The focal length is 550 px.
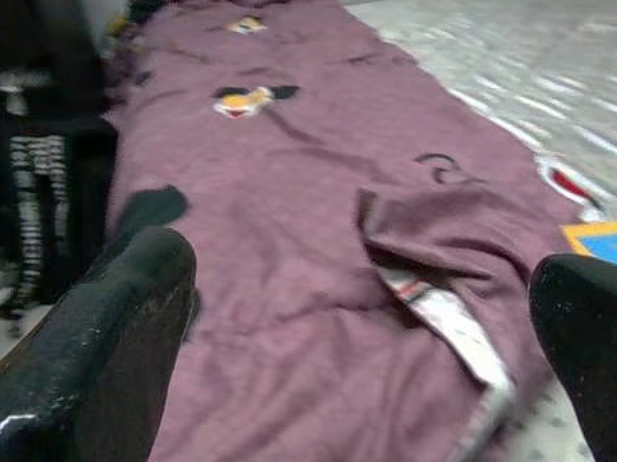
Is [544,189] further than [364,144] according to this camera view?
No

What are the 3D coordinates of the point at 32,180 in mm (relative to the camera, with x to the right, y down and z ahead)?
(-513, -94, 1023)

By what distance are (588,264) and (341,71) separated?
787mm

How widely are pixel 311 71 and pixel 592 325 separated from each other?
0.814m

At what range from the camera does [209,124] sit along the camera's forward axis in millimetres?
714

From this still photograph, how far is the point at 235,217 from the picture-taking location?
0.493 meters

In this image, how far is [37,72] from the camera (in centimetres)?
103.9

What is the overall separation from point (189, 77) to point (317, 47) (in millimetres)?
235

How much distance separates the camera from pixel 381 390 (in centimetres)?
25.9

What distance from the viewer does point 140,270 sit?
0.264 feet

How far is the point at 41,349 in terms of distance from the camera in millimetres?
63

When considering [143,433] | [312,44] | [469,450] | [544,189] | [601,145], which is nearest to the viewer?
[143,433]

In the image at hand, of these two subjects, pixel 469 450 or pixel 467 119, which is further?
pixel 467 119

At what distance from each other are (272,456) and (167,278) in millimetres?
187

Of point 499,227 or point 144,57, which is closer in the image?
point 499,227

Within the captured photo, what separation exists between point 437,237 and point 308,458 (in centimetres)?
15.3

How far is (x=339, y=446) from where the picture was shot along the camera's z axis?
9.61 inches

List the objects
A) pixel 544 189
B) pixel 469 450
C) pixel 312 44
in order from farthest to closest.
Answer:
1. pixel 312 44
2. pixel 544 189
3. pixel 469 450

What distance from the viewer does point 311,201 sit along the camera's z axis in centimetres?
49.7

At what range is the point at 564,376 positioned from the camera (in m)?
0.091

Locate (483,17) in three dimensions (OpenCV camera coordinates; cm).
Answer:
(38.3, -46.9, 116.8)

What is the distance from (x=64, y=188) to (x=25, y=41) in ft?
0.894

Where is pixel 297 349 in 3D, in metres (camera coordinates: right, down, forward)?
(-0.006, 0.071, 0.324)
